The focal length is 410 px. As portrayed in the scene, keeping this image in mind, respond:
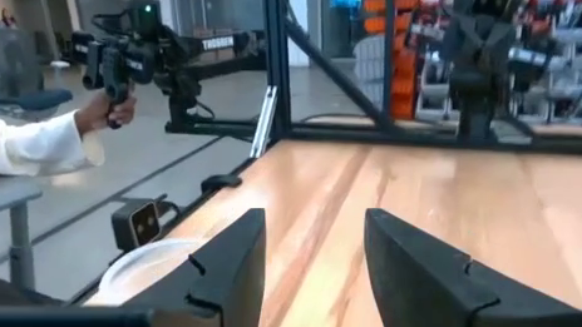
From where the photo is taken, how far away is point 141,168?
3.159 meters

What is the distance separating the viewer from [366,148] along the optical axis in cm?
74.6

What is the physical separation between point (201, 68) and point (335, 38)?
171.62 inches

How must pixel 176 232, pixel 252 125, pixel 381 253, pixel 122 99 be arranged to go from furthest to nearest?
pixel 252 125 > pixel 122 99 > pixel 176 232 > pixel 381 253

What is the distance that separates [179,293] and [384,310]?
51 millimetres

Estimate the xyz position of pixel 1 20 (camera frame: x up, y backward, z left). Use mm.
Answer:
(1793, -4838, 3630)

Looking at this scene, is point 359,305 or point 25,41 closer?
point 359,305

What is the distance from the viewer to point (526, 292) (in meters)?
0.064

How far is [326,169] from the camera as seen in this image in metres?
0.660

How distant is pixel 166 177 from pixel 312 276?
107.84 inches

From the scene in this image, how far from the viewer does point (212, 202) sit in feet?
1.837

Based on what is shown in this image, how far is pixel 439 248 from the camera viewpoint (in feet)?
0.263

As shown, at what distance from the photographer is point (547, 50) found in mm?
528

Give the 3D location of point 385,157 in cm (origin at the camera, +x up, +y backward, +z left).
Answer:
(1.1, -69.8, -16.1)

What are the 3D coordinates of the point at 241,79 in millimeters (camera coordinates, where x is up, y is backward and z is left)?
(201, -957, 119)

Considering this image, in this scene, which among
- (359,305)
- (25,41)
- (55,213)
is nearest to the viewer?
(359,305)

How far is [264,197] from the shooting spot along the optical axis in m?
0.566

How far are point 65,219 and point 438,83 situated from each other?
7.654ft

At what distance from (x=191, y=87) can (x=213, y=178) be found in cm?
33.8

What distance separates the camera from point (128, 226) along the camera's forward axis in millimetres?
425

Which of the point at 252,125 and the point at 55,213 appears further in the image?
the point at 55,213

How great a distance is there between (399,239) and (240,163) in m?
0.628

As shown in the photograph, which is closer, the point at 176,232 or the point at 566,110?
the point at 176,232
